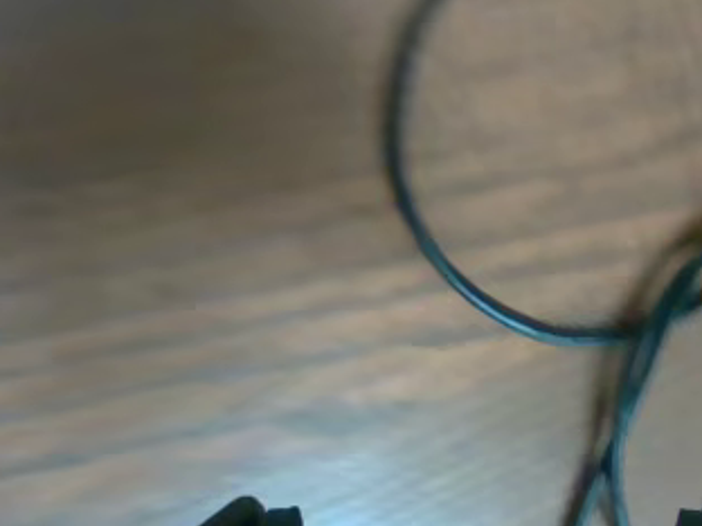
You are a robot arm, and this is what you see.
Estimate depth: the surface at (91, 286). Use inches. 8.5 inches
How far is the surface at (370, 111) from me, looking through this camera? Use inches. 9.2 inches
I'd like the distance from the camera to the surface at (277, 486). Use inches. 8.5 inches
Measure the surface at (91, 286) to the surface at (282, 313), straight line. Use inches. 2.0 inches
